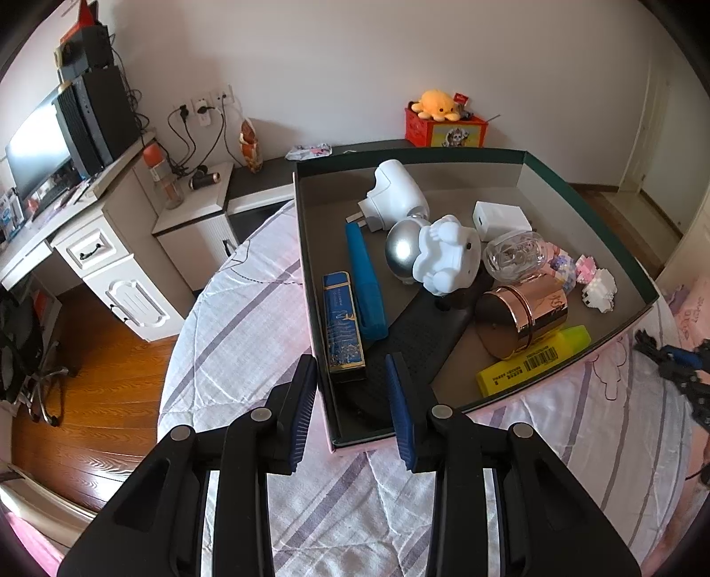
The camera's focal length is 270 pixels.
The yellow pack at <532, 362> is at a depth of 145 mm.
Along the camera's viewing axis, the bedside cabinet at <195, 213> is 808 mm out.
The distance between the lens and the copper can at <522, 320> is 133 mm.
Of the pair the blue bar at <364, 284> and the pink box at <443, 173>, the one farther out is the pink box.
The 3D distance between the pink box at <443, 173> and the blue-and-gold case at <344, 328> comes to 214 mm.
